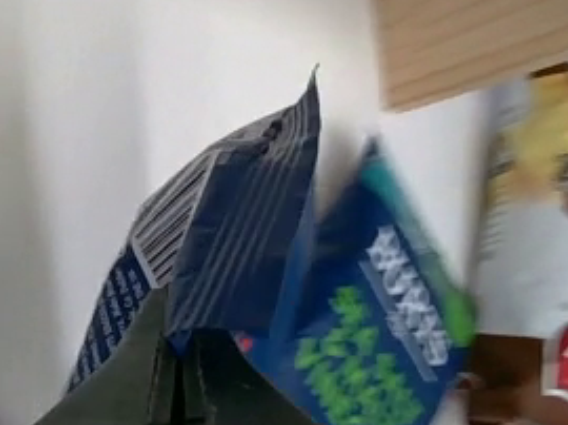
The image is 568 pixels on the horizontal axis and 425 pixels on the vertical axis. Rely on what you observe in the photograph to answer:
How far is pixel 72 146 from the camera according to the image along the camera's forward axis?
1.034ft

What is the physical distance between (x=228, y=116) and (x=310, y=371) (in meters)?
0.123

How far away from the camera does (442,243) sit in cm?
50.6

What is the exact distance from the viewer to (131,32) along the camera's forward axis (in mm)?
350

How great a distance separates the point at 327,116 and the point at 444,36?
3.36 inches

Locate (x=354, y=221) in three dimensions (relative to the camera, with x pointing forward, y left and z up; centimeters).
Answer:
(39.2, -3.2, -0.4)

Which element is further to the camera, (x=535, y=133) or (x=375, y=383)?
(x=535, y=133)

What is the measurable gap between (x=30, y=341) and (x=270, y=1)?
227mm

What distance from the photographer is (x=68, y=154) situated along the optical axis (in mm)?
313

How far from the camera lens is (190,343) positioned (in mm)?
117

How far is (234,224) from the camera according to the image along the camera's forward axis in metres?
0.141

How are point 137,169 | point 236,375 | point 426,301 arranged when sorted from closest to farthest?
point 236,375, point 137,169, point 426,301

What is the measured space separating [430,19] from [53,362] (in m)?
0.298

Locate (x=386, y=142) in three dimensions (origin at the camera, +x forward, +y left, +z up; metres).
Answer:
(0.482, -0.058, 0.041)

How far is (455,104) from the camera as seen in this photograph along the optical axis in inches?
21.84

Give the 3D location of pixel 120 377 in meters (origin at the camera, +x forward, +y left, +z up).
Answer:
(0.101, 0.020, -0.021)

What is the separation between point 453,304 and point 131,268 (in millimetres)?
316

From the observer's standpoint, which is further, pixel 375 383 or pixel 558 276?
pixel 558 276

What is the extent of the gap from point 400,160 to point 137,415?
413mm

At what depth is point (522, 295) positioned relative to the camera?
0.488 meters

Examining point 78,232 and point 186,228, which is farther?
point 78,232

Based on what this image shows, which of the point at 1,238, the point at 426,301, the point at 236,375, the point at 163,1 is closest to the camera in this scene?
the point at 236,375

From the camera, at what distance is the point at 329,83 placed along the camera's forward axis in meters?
0.451
